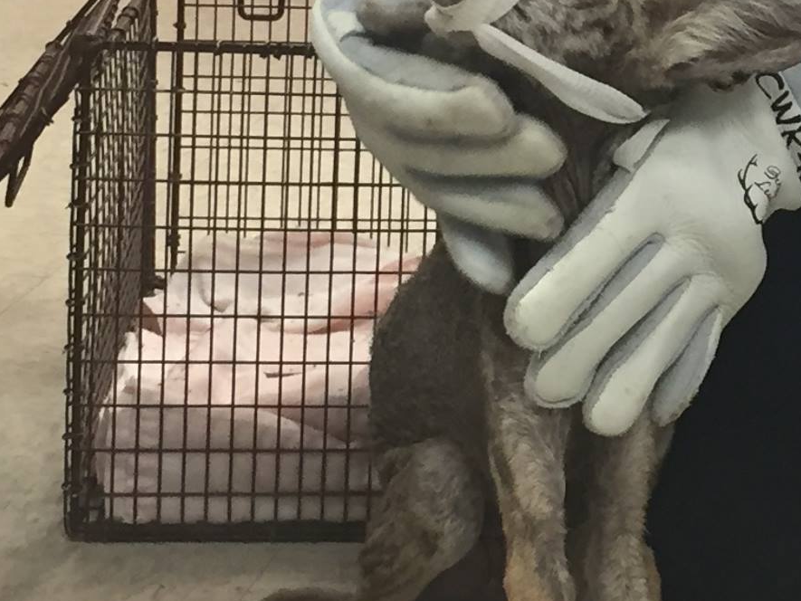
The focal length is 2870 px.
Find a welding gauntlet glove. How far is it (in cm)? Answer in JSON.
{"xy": [787, 134], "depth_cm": 157.8}
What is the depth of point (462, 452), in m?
1.681
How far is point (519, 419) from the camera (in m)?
1.606
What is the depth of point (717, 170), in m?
1.553
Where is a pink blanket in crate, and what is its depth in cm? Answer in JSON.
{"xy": [247, 384], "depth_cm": 200.1}
